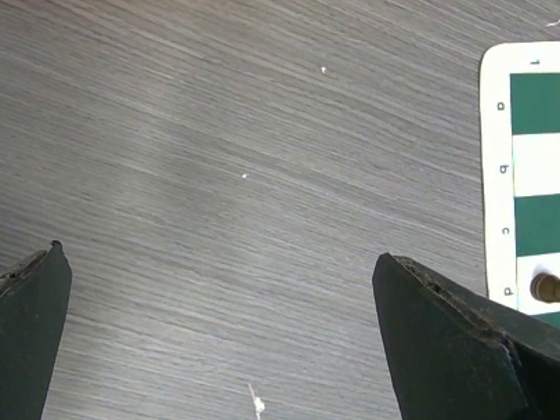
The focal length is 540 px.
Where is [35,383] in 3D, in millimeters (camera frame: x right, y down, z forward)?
(-56, 40, 120)

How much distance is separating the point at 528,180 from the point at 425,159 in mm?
70

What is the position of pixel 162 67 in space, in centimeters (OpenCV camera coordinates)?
(-6.0, -7.3, 27.3)

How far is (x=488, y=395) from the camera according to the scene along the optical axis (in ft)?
0.290

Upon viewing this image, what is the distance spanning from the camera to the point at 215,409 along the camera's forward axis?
29.4 cm

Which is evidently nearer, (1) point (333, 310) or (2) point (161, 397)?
(2) point (161, 397)

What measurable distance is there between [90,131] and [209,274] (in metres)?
0.096

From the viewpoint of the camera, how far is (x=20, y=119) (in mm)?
255

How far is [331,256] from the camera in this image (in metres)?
0.307

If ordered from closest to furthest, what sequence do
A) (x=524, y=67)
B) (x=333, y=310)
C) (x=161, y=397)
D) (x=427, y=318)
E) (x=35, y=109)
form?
(x=427, y=318) < (x=35, y=109) < (x=161, y=397) < (x=333, y=310) < (x=524, y=67)

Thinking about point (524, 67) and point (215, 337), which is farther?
point (524, 67)

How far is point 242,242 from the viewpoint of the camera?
29.1cm

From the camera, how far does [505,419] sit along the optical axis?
0.083 m

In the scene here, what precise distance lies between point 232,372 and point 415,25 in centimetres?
21.9

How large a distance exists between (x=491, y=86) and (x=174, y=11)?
7.40 inches

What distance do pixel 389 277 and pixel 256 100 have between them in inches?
6.74

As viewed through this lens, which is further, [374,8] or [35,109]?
[374,8]

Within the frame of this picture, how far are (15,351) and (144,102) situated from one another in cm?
18.4

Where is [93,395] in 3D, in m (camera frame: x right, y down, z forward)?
(-0.097, 0.096, 0.274)

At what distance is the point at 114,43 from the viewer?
10.44 inches

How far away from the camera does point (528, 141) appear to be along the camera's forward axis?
1.105 ft

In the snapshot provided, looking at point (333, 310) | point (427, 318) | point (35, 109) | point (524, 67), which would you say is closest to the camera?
point (427, 318)

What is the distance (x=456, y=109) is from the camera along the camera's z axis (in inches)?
12.71
